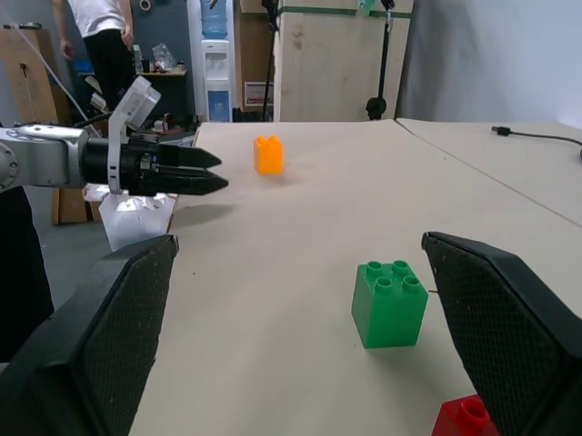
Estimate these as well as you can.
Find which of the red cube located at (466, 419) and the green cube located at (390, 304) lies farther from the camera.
green cube

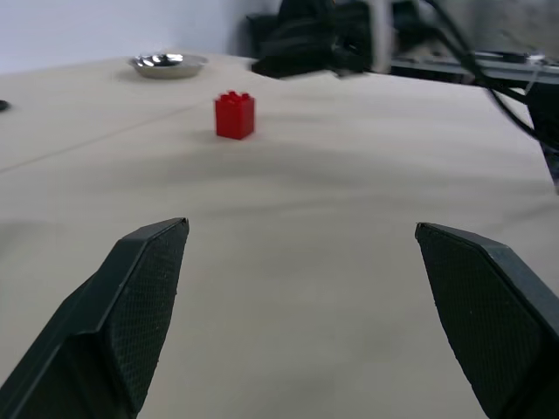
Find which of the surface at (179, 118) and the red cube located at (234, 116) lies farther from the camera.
surface at (179, 118)

